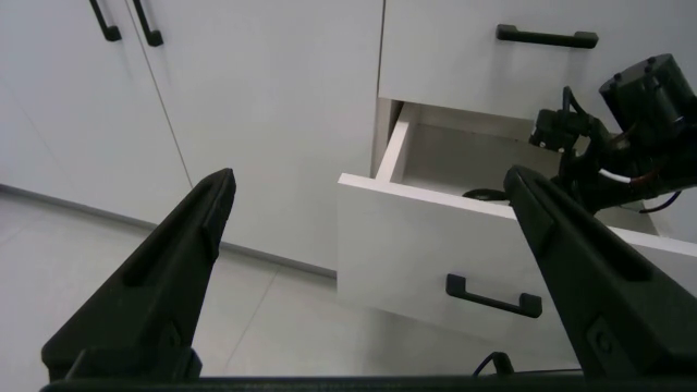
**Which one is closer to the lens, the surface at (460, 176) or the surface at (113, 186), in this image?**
The surface at (460, 176) is the nearer one.

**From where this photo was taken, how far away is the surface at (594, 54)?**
Maybe 40.1 cm.

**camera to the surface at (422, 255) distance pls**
Close to 40.2 cm.

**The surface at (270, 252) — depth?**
Roughly 79.6 cm.

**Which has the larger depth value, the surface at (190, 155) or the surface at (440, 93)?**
I think the surface at (190, 155).

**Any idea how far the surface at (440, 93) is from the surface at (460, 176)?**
approx 21.3 cm

